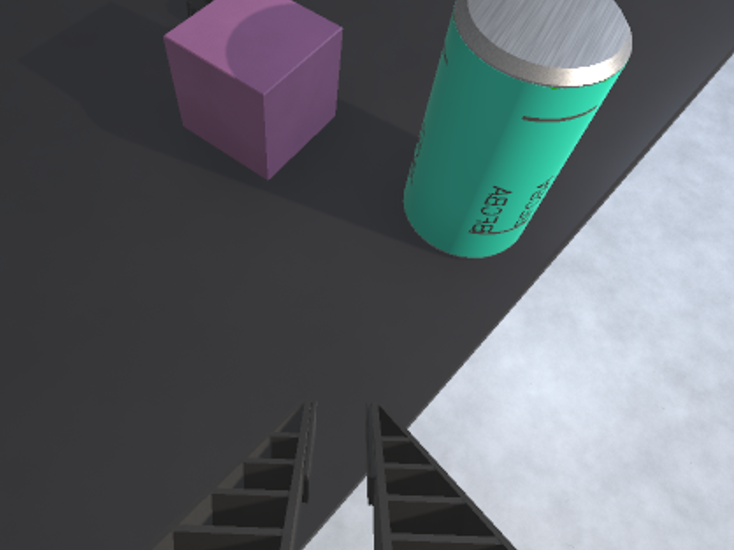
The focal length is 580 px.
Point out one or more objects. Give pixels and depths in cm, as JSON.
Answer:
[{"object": "can", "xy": [510, 102], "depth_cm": 21.0}, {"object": "block", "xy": [255, 74], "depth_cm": 26.6}]

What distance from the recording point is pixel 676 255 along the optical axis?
45.36 inches

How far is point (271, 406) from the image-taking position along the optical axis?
25.4 cm

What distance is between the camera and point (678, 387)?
101.5 centimetres

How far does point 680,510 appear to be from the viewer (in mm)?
915

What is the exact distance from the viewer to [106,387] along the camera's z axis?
9.82 inches

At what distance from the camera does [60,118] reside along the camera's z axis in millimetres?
319

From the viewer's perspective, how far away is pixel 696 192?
1239mm

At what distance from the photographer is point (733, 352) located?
3.480 ft
